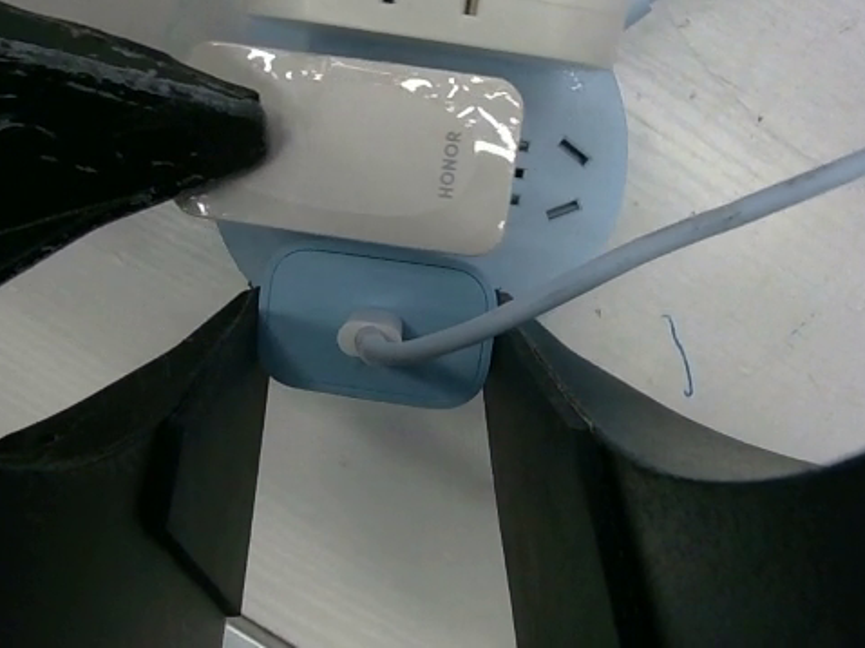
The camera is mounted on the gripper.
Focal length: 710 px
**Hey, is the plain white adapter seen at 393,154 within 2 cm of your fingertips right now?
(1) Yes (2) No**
2

